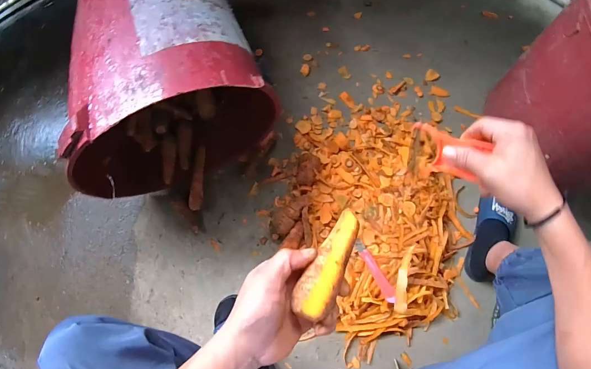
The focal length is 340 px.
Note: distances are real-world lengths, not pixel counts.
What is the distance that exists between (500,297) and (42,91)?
1.51m

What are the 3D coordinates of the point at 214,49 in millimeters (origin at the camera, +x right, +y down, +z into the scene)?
(-138, -231, 539)

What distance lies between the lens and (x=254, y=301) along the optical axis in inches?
11.30

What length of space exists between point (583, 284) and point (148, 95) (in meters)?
0.60

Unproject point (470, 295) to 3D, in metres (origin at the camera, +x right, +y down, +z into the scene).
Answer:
(0.441, 0.274, 0.747)

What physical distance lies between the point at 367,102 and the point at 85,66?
2.157ft

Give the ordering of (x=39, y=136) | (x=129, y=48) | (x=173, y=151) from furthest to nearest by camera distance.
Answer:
(x=39, y=136) > (x=173, y=151) > (x=129, y=48)

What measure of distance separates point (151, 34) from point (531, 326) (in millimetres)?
728

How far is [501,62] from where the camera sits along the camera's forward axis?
872mm

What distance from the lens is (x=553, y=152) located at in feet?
1.80

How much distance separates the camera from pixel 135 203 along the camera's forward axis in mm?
831

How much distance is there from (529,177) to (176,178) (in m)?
0.74

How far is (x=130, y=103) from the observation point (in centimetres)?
47.5

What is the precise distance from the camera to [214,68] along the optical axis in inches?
20.32

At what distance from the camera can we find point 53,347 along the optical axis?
282 millimetres

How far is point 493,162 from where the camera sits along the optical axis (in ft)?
0.97

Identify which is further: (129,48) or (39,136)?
(39,136)

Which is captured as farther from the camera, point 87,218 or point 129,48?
point 87,218

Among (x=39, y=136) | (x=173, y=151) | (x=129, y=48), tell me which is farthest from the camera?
(x=39, y=136)

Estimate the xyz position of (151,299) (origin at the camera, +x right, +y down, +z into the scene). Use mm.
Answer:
(-379, 288, 797)

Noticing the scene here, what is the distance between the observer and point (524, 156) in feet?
0.90

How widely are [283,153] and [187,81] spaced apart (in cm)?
37.2
